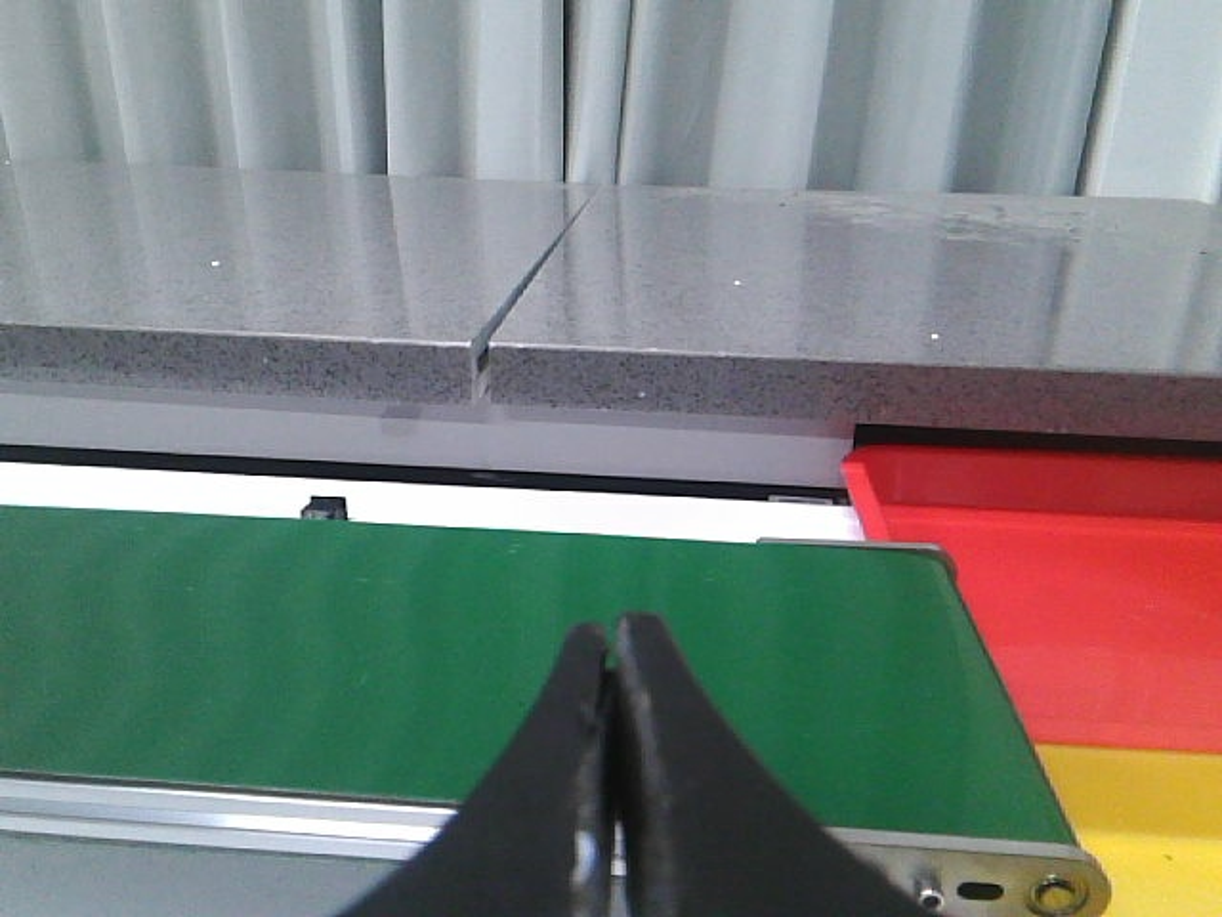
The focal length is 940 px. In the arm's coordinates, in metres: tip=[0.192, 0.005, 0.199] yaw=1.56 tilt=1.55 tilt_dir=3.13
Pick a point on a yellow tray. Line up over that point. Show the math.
Yellow tray: at (1142, 810)
Where the gripper would land: below the image
Gap right in the image ~ 0.186 m
Gap up in the image ~ 0.168 m
Image right, in the arm's axes = (cos(yaw), sin(yaw)) = (cos(1.56), sin(1.56)) = (0.011, 1.000)
Image up, in the arm's axes = (-sin(yaw), cos(yaw)) = (-1.000, 0.011)
Move = gap right * image right + gap up * image up = 0.186 * (0.011, 1.000) + 0.168 * (-1.000, 0.011) = (-0.166, 0.188) m
Target = tip + move = (0.192, 0.005) + (-0.166, 0.188) = (0.026, 0.193) m
Distance to move = sqrt((-0.166)**2 + 0.188**2) = 0.251 m
Lined up before the move (within 0.02 m)? 0.251 >= 0.02, so no
